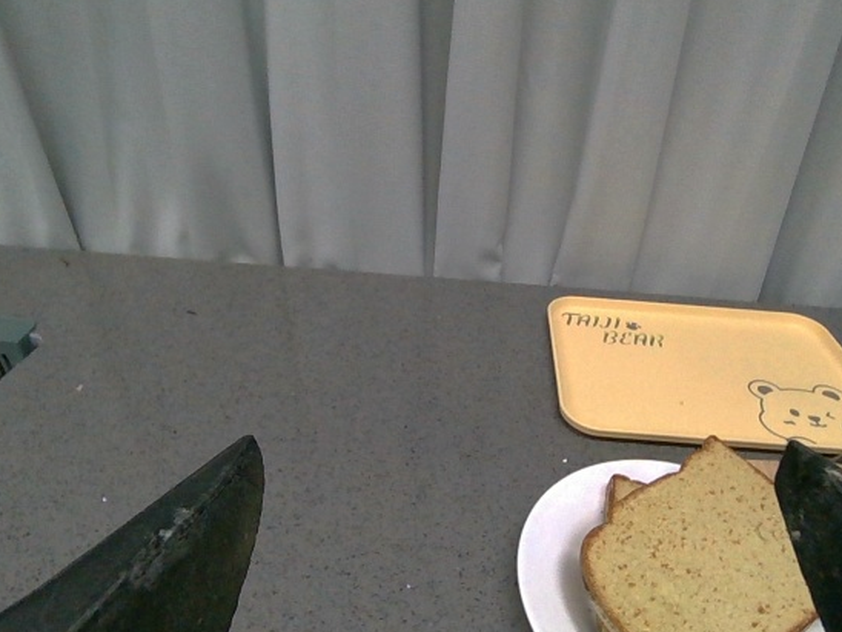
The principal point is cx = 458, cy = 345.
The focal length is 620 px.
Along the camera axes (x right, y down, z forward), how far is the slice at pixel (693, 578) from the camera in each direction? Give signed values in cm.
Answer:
12.9, 12.8, 33.5
